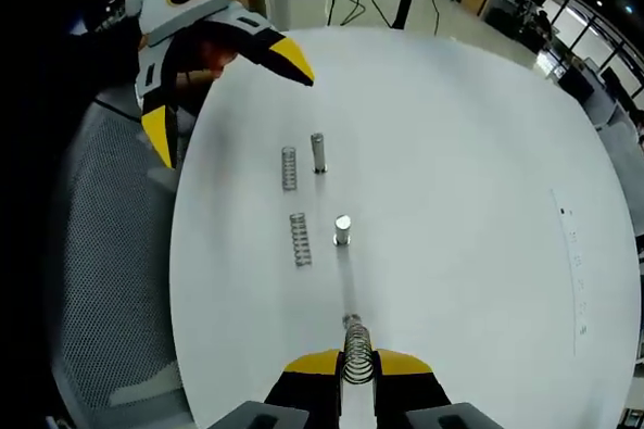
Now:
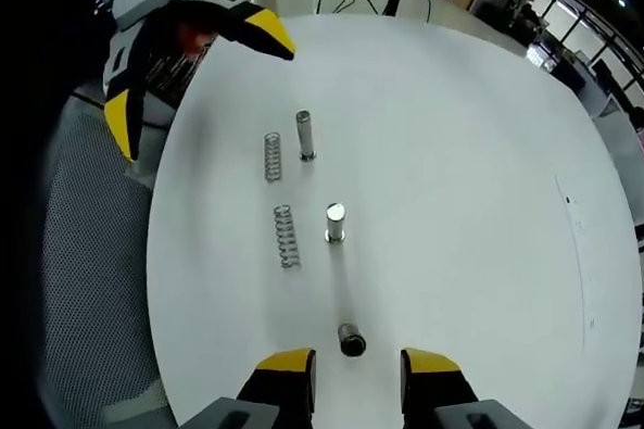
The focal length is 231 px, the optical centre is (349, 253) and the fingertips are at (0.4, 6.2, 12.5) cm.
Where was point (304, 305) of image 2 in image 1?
[314, 301]
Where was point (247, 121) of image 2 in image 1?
[266, 135]
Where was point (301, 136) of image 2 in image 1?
[315, 153]
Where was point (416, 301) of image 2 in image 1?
[412, 304]
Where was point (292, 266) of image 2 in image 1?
[305, 265]
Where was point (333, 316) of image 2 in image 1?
[340, 313]
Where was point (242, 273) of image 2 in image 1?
[261, 270]
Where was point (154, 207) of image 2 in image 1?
[177, 211]
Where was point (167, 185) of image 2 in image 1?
[191, 191]
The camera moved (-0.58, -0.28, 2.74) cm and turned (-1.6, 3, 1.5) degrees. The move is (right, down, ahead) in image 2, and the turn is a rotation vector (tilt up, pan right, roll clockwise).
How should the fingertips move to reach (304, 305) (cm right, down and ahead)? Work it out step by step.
In image 1: (314, 301)
Lens distortion: small
With the camera's turn undone = (314, 301) rotated by (1.6, -3, -1.5) degrees = (303, 296)
Shift in y = 296 - 305 = -9 px, too small to triangulate
Depth by eye ≈ 18.3 cm
Right of the camera ≈ -3.7 cm
Down from the camera ≈ 4.3 cm
From the fingertips = (right, down, depth) - fingertips = (-3.7, 4.3, 18.3) - (0.4, 6.2, 12.5) = (-4.1, -1.9, 5.8) cm
If I closed now, would that point be between the fingertips? no
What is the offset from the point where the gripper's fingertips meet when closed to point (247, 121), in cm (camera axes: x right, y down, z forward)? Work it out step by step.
In image 1: (266, 135)
Lens distortion: too large to triangulate
Depth by eye ≈ 21.5 cm
Right of the camera ≈ -11.8 cm
Down from the camera ≈ -15.2 cm
From the fingertips = (right, down, depth) - fingertips = (-11.8, -15.2, 21.5) - (0.4, 6.2, 12.5) = (-12.2, -21.4, 9.0) cm
If I closed now, would that point be between the fingertips? no
